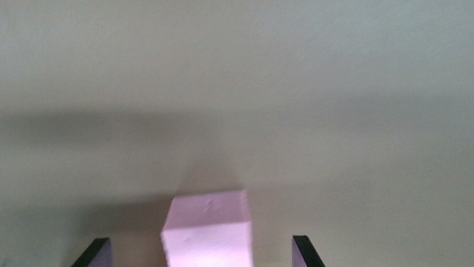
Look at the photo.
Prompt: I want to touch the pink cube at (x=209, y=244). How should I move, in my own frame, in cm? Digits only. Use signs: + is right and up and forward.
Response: 0.2, -2.6, 4.8

